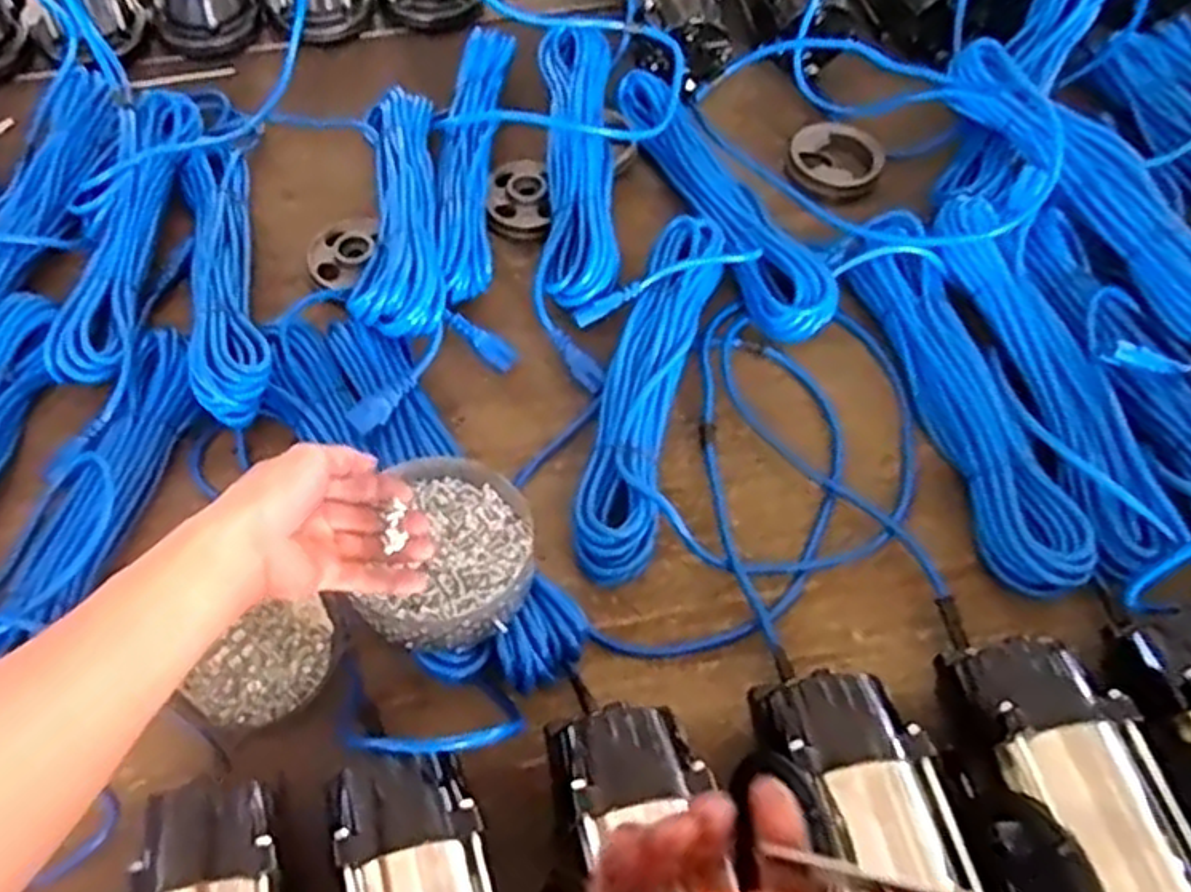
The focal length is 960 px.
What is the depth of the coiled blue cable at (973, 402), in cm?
78.6
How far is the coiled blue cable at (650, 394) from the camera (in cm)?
79.3
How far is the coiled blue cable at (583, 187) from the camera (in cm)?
92.0
